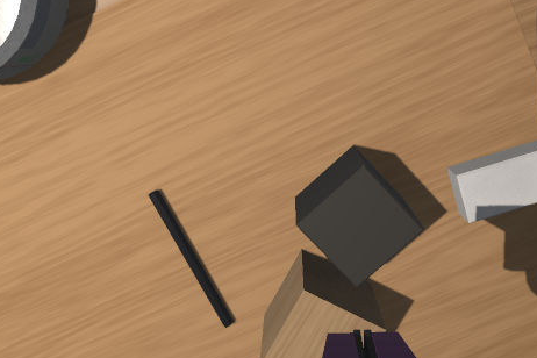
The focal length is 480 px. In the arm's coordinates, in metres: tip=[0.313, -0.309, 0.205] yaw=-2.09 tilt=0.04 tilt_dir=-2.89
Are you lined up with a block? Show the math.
Block: at (355, 216)
Going straight down, the gripper lands at: (320, 164)
Gap right in the picture: about 0.012 m
Gap up in the picture: about -0.014 m
Picture right, in the arm's axes = (cos(yaw), sin(yaw)) = (cos(-2.09), sin(-2.09)) = (-0.496, -0.868)
Picture up, in the arm's axes = (-sin(yaw), cos(yaw)) = (0.868, -0.496)
Move = gap right * picture right + gap up * picture up = 0.012 * (-0.496, -0.868) + (-0.014) * (0.868, -0.496) = (-0.018, -0.003) m
Goal = tip + move = (0.313, -0.309) + (-0.018, -0.003) = (0.295, -0.312) m
Distance to move = sqrt((-0.018)^2 + (-0.003)^2) = 0.018 m
Lined up (within 0.02 m)? 0.018 < 0.02, so yes
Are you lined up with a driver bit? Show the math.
Driver bit: at (191, 257)
Going straight down, the gripper lands at: (320, 164)
Gap right in the picture: about -0.064 m
Gap up in the picture: about -0.045 m
Picture right, in the arm's axes = (cos(yaw), sin(yaw)) = (cos(-2.09), sin(-2.09)) = (-0.496, -0.868)
Picture up, in the arm's axes = (-sin(yaw), cos(yaw)) = (0.868, -0.496)
Move = gap right * picture right + gap up * picture up = -0.064 * (-0.496, -0.868) + (-0.045) * (0.868, -0.496) = (-0.007, 0.078) m
Goal = tip + move = (0.313, -0.309) + (-0.007, 0.078) = (0.306, -0.231) m
Distance to move = sqrt((-0.007)^2 + 0.078^2) = 0.078 m
Lined up (within 0.02 m)? 0.078 >= 0.02, so no
